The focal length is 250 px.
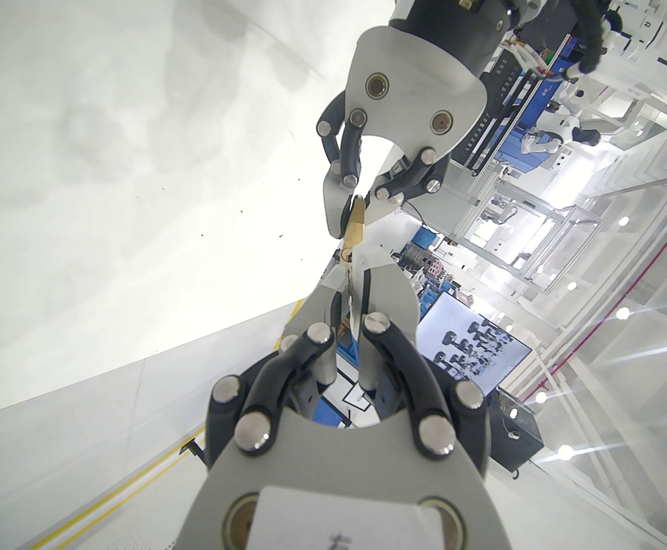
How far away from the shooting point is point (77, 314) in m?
0.22

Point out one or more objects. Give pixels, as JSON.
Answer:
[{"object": "key", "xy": [351, 301]}]

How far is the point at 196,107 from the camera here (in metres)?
0.20

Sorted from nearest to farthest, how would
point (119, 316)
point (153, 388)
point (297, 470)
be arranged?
point (297, 470)
point (119, 316)
point (153, 388)

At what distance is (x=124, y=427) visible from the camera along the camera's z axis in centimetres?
151.4

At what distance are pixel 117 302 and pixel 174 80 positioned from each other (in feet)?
0.74

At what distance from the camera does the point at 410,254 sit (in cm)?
534.2

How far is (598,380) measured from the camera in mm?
3256

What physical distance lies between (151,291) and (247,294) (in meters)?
0.17

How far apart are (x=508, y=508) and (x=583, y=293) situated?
11.573 ft

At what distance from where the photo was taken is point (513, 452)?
7.312 ft

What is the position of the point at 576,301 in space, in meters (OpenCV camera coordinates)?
(4.131, 0.628, 4.097)

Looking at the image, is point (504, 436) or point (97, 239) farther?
point (504, 436)

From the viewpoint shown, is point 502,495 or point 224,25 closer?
point 224,25

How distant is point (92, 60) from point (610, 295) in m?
5.60

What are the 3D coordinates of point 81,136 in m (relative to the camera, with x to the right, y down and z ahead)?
(-0.178, -0.090, 0.155)

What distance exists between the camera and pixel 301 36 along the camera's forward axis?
9.23 inches

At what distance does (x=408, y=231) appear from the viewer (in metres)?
5.12
